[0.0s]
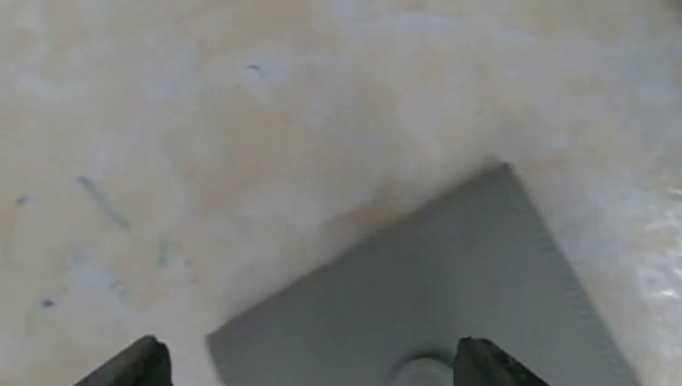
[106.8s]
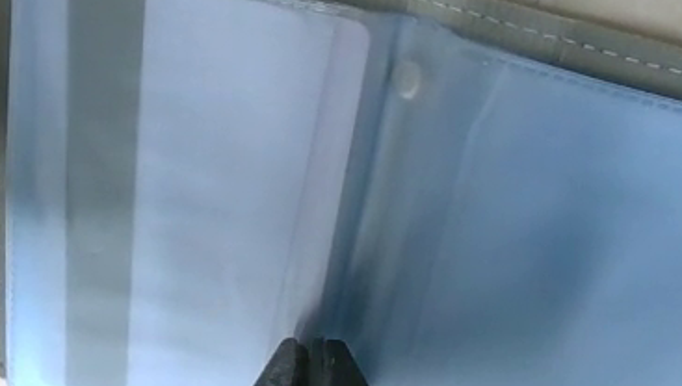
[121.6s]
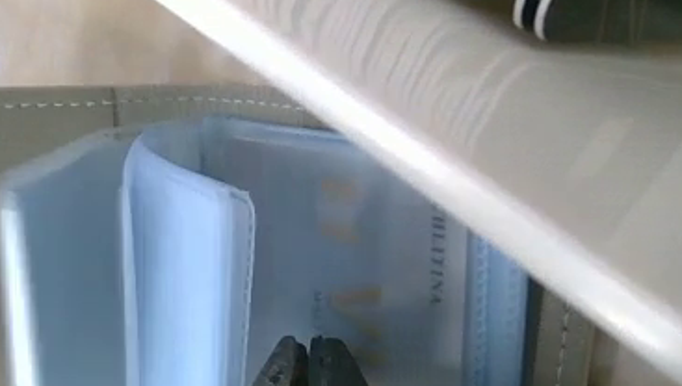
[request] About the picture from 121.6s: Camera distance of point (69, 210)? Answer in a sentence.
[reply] The distance from the camera to point (69, 210) is 0.131 meters.
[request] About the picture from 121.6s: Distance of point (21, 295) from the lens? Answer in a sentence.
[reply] The camera sees point (21, 295) at a depth of 0.129 meters.
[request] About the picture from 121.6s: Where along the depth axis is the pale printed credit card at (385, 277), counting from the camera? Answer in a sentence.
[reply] The camera's distance to the pale printed credit card at (385, 277) comes out to 0.133 meters.
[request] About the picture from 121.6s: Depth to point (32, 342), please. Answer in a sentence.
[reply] Point (32, 342) sits 0.130 meters from the camera.
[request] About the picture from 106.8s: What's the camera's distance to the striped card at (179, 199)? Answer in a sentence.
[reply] The scene depth at the striped card at (179, 199) is 0.147 meters.
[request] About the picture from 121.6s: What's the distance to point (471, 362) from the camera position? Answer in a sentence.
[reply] The camera is separated from point (471, 362) by 0.128 meters.
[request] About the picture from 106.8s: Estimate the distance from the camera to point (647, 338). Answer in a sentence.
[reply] The camera's distance to point (647, 338) comes out to 0.129 meters.
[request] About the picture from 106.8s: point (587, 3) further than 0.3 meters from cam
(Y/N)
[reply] N
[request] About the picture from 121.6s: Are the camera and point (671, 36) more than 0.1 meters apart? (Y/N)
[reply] N
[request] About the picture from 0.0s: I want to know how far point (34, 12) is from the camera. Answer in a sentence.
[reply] In camera coordinates, point (34, 12) has a depth of 0.269 meters.
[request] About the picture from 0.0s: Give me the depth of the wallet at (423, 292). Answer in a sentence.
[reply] Looking through the camera, the wallet at (423, 292) is about 0.226 meters away.
